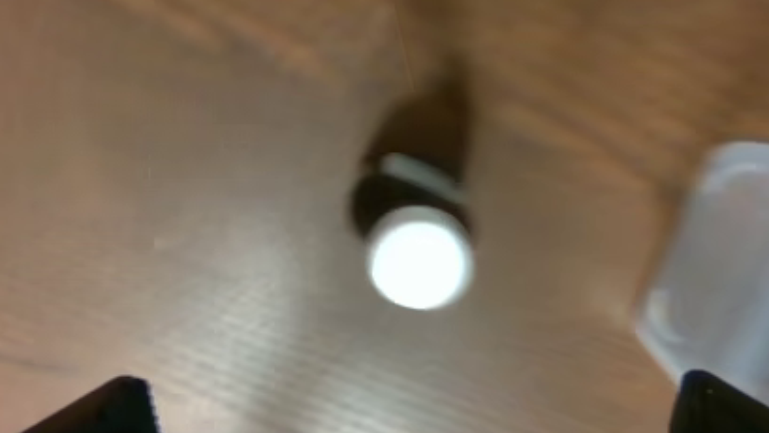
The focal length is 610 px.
Is the gripper going to be short of the white cap seen at column 418, row 258 even after moving 20 centimetres in the direction it points?
=> No
Please check if the fingers are aligned to the white cap seen at column 418, row 258 within 1.9 centimetres.
=> No
